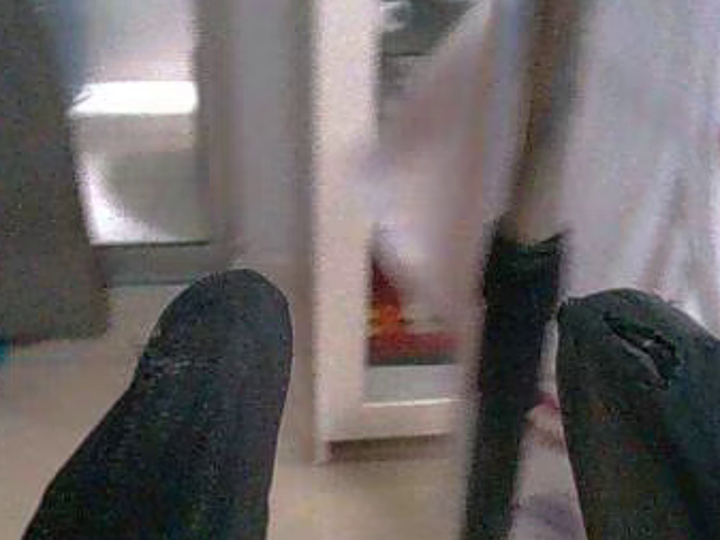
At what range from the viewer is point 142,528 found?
6.4 centimetres

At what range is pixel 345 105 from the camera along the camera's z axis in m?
0.884

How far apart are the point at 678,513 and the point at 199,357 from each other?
0.148 ft

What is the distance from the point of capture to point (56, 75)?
3.549 ft

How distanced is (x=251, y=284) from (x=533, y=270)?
0.180 metres

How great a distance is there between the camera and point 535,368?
329 mm

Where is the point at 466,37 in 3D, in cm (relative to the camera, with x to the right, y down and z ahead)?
(4.2, -9.1, 34.1)

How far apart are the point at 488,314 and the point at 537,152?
0.225 feet

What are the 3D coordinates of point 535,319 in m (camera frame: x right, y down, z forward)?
(0.063, 0.018, 0.316)

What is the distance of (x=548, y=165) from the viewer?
28.8 centimetres

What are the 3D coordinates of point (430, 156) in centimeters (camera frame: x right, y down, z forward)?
(3.1, -5.0, 38.1)

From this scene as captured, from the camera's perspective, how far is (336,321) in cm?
102.4

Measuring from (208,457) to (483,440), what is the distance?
0.297m

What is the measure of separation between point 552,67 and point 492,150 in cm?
4.7

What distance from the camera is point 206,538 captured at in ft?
0.209

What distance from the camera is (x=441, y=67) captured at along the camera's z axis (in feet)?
1.193

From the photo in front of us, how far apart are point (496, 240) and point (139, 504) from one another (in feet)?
0.834

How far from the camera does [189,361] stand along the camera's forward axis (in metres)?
0.083
